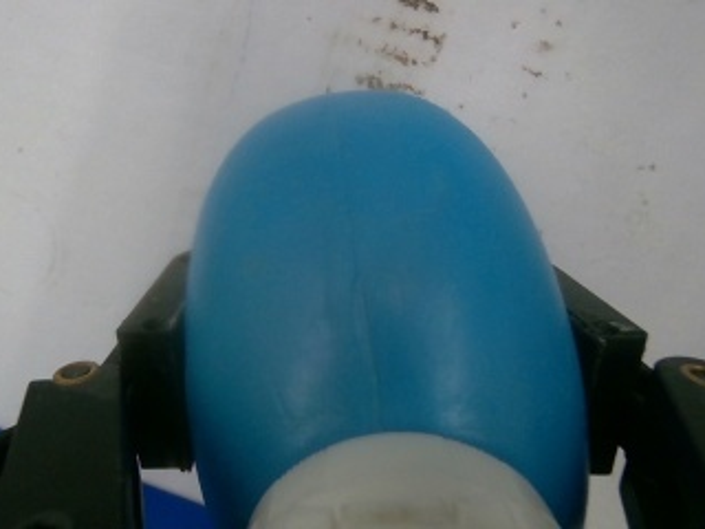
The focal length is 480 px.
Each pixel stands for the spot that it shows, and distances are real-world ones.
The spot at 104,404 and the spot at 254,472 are 0.02 meters apart.
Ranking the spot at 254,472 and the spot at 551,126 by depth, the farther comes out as the spot at 551,126.
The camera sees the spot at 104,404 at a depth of 0.06 meters.
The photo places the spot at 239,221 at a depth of 0.08 meters.
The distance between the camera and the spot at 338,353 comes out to 0.07 meters.
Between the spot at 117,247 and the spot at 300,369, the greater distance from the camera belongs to the spot at 117,247.
